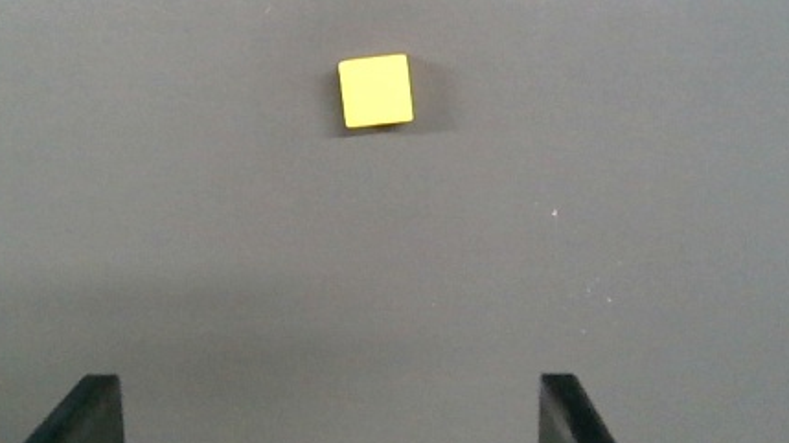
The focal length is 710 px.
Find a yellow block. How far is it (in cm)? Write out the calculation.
Pixel: (377, 81)
Opposite edges: (372, 58), (380, 124)
Apparent span = √((380 - 372)² + (124 - 58)²) = 66 px
Actual span ≈ 4.9 cm
Distance from the camera = focal length · actual span / apparent span = 710 · 4.9 / 66 = 52.7 cm
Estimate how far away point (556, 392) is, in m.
0.140
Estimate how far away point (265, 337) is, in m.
0.612
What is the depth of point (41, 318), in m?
0.621
